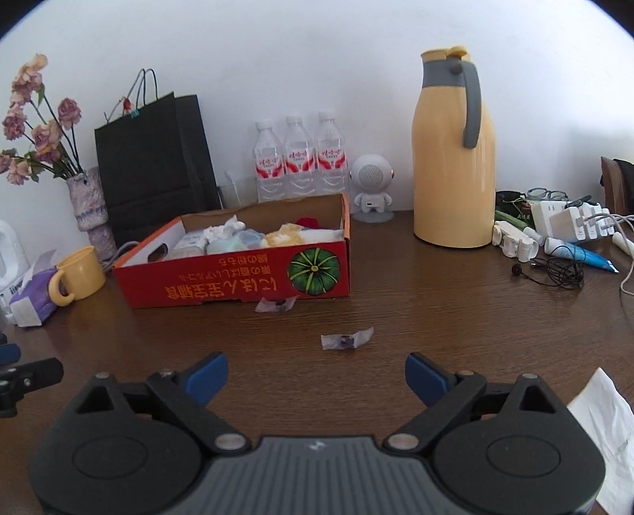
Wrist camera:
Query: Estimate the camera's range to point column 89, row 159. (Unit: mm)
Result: Point column 89, row 159 sits 584 millimeters from the camera.
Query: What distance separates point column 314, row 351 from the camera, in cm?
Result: The distance between the lens and point column 314, row 351 is 27.0 centimeters.
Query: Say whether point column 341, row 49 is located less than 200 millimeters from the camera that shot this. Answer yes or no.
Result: No.
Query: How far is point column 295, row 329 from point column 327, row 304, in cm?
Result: The estimated distance from point column 327, row 304 to point column 295, row 329 is 5.4 centimeters.
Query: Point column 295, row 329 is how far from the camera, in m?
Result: Seen from the camera, point column 295, row 329 lies at a depth of 0.302 meters.
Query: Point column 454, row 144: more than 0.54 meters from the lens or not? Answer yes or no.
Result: No.
